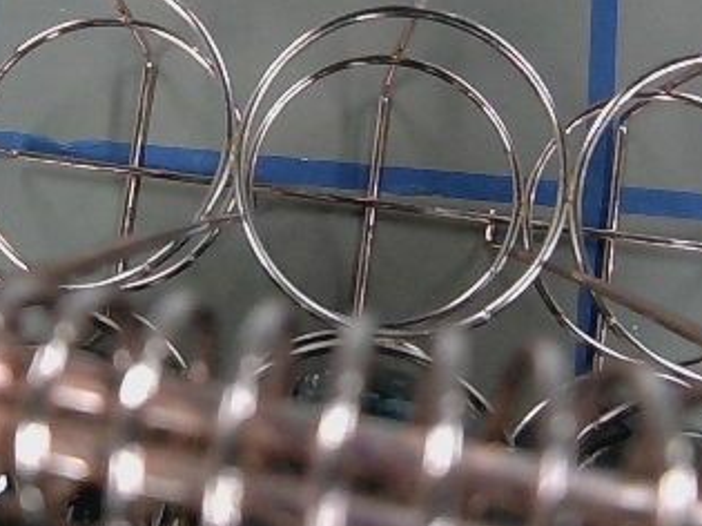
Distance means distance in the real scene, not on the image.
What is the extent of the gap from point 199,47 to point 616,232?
0.167m

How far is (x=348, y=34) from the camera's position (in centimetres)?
37.7

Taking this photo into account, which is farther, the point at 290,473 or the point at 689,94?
the point at 689,94

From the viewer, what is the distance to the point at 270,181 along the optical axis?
1.230 ft

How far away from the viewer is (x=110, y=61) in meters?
0.374

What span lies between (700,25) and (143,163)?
214 mm

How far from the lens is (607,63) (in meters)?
0.381

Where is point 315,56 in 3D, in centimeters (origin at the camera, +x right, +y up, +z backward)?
(-1.3, 7.6, -37.7)

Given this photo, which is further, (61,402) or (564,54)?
(564,54)

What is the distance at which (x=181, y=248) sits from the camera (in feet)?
1.205

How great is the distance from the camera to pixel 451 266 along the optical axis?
0.377 metres

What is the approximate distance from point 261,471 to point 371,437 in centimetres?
3.6

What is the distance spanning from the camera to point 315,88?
14.83 inches

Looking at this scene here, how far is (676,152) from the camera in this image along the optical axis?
0.381 metres

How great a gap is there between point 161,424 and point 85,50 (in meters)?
0.231

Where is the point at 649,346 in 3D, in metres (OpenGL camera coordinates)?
(0.107, -0.030, -0.379)

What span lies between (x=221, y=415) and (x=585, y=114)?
240mm

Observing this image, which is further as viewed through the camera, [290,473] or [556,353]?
[556,353]

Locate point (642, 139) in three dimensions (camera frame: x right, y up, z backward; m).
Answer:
(0.108, 0.046, -0.381)

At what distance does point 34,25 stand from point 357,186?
0.134 m

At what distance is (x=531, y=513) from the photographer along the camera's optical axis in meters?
0.169
